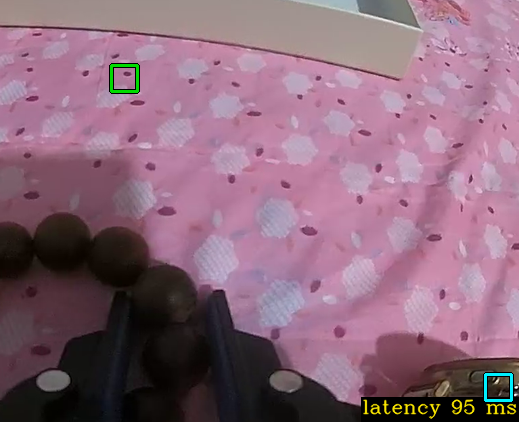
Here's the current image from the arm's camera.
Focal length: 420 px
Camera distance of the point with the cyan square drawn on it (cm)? 9.4
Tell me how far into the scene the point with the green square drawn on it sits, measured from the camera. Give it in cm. 18.5
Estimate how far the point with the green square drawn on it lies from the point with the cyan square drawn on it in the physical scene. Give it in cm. 19.4
